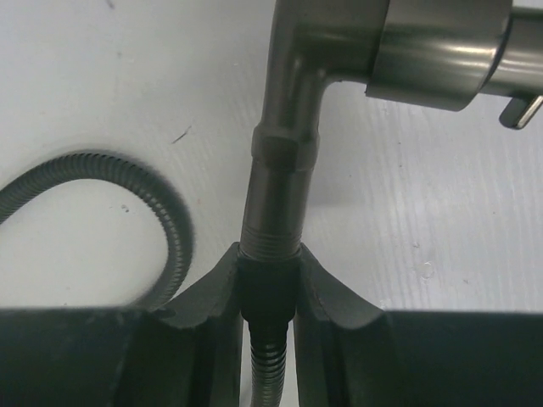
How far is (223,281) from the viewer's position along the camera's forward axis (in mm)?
97

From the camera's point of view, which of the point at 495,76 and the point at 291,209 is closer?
the point at 495,76

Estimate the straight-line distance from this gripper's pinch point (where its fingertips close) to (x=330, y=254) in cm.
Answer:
4.7

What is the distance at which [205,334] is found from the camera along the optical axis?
0.058 meters

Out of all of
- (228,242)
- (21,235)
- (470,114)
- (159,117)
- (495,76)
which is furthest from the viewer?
(21,235)

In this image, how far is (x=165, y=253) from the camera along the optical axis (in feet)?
0.652

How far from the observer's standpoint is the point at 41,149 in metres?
0.183

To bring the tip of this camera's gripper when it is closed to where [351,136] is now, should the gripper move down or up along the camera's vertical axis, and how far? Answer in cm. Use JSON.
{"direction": "up", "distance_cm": 5.0}

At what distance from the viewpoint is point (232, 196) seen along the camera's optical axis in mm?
176

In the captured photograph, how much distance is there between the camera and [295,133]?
8.7 centimetres

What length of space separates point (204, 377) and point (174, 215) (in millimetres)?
127

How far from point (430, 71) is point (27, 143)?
0.670ft

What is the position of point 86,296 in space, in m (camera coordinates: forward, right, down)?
(0.227, -0.128, 0.061)

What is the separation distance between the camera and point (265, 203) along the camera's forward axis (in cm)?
9.7

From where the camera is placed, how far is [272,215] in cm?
9.8

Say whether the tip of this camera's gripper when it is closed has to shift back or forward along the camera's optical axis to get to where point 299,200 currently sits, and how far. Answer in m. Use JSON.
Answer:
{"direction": "back", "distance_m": 0.052}

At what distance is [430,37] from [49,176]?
0.633 ft

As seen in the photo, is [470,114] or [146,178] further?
[146,178]

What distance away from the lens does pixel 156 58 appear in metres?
0.153

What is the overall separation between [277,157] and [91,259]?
17.6 centimetres

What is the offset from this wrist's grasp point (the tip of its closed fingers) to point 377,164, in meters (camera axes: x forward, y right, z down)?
(0.008, 0.052, -0.038)

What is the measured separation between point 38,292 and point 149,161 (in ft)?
0.473

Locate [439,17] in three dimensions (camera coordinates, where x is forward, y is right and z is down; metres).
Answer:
(0.068, 0.035, -0.039)

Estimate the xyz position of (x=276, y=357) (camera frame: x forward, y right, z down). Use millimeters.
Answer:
(118, 1, 54)

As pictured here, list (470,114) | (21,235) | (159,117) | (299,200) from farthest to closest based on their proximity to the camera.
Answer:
(21,235)
(159,117)
(470,114)
(299,200)

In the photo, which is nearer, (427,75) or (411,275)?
(427,75)

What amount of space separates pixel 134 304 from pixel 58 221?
71 millimetres
